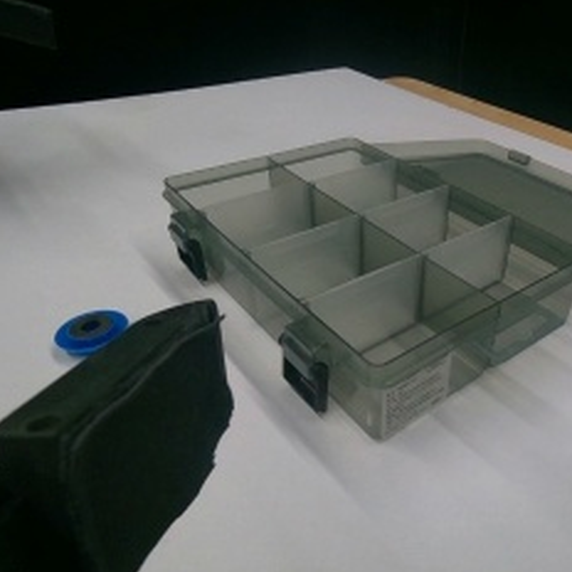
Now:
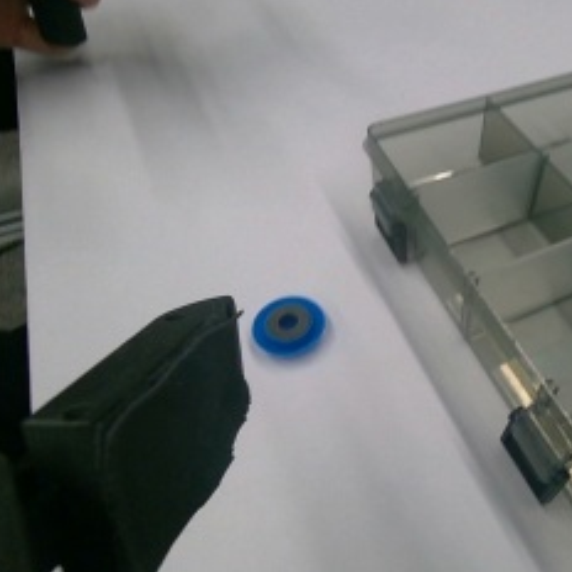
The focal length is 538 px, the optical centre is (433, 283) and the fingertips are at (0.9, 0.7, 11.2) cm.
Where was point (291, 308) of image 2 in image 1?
[94, 317]
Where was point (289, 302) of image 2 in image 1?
[92, 314]
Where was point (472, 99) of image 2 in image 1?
[255, 159]
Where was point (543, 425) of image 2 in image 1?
[298, 335]
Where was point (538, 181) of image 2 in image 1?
[312, 206]
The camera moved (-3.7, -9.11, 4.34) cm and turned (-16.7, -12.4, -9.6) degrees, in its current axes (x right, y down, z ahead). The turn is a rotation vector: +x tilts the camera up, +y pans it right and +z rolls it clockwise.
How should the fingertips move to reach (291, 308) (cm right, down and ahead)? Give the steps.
In image 1: (94, 317)
Lens distortion: small
Without the rotation = (94, 317) rotated by (16.7, 12.4, 9.6) degrees = (242, 118)
Disparity in y = 118 - 308 = -190 px
Pixels from centre = 118 - 283 = -165 px
Depth = (focal length * move down - pixels from centre * move ahead) / disparity = (538 * (-9.11) - (-165) * 4.34) / (-190) = (-4901.18 - (-716.1)) / (-190) = -4185.08 / (-190) = 22.0 cm
Right of the camera = (x - centre x) * depth / focal length = (291 - 433) * 22.0 / 538 = -5.8 cm
Down from the camera = (y - centre y) * depth / focal length = (308 - 283) * 22.0 / 538 = 1.0 cm
From the fingertips = (right, down, depth) - fingertips = (-5.8, 1.0, 22.0) - (0.9, 0.7, 11.2) = (-6.7, 0.3, 10.8) cm
Between the fingers? no
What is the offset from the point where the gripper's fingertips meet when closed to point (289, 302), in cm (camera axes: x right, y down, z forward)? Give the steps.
In image 1: (92, 314)
Lens distortion: small
Without the rotation = (92, 314) rotated by (16.7, 12.4, 9.6) degrees = (240, 115)
Disparity in y = 115 - 302 = -187 px
Pixels from centre = 115 - 283 = -168 px
Depth = (focal length * move down - pixels from centre * move ahead) / disparity = (538 * (-9.11) - (-168) * 4.34) / (-187) = (-4901.18 - (-729.12)) / (-187) = -4172.06 / (-187) = 22.3 cm
Right of the camera = (x - centre x) * depth / focal length = (289 - 433) * 22.3 / 538 = -6.0 cm
Down from the camera = (y - centre y) * depth / focal length = (302 - 283) * 22.3 / 538 = 0.8 cm
From the fingertips = (right, down, depth) - fingertips = (-6.0, 0.8, 22.3) - (0.9, 0.7, 11.2) = (-6.9, 0.1, 11.1) cm
Between the fingers? no
